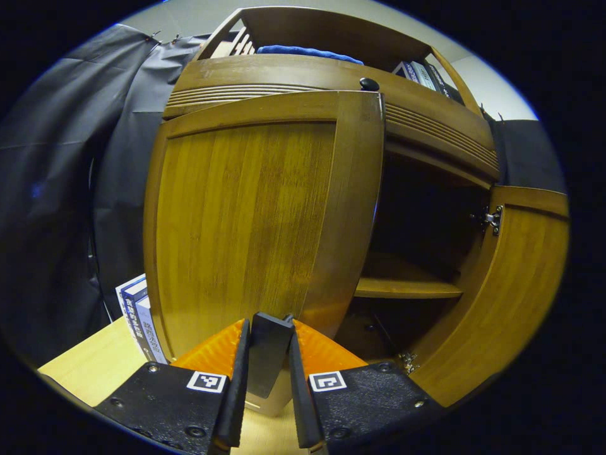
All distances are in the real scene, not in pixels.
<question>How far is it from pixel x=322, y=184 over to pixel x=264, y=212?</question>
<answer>2.0 inches.</answer>
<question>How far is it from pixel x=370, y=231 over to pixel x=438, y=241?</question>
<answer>14.4 inches.</answer>
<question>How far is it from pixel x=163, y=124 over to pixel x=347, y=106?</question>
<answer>8.8 inches.</answer>
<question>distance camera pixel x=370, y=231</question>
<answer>5.0 inches.</answer>
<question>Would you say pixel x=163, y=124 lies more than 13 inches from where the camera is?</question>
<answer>No.</answer>
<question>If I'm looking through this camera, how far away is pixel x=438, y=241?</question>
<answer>15.0 inches.</answer>
